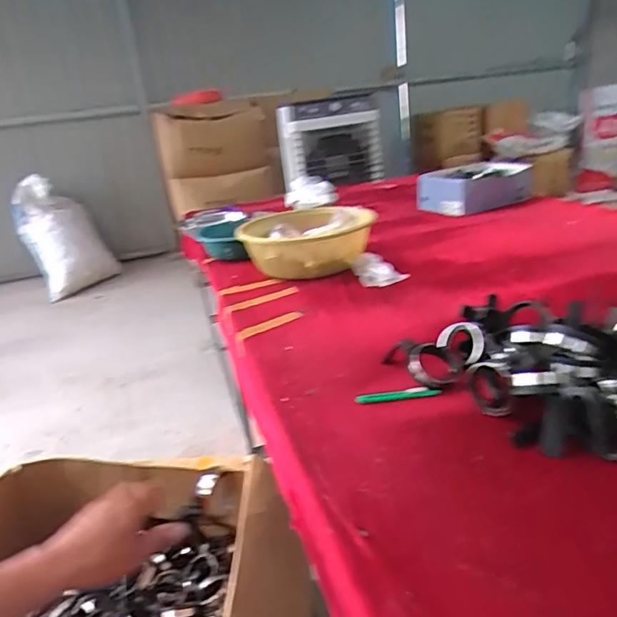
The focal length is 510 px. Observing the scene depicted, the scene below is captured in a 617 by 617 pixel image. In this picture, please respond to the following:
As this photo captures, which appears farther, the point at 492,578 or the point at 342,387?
the point at 342,387

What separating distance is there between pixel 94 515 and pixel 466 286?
93.8 cm

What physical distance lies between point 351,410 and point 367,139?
222.7cm

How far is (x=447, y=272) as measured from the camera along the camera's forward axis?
4.031ft

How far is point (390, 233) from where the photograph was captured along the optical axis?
1.653 meters

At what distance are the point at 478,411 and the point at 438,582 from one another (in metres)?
0.269

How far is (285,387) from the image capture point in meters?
0.806

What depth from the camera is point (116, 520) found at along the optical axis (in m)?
0.517

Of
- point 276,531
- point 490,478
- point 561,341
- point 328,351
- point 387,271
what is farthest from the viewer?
point 387,271

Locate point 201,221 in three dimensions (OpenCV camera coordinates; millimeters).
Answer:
(-403, -328, 1906)

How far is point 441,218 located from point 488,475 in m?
1.232

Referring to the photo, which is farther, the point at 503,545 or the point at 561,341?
the point at 561,341

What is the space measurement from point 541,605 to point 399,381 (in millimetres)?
362

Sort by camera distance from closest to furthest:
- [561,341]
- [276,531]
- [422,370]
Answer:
[561,341], [422,370], [276,531]

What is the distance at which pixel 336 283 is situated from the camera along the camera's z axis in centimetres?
121.7

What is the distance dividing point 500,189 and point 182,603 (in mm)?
1461

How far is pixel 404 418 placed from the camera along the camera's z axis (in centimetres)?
69.7

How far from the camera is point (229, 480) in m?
1.158

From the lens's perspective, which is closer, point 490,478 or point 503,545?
point 503,545

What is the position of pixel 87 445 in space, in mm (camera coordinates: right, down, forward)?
(-836, 520, 1924)

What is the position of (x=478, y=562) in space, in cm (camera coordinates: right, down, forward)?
(15.8, 23.7, 47.4)

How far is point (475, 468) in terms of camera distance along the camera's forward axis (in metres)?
0.589

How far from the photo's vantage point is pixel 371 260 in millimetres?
1227
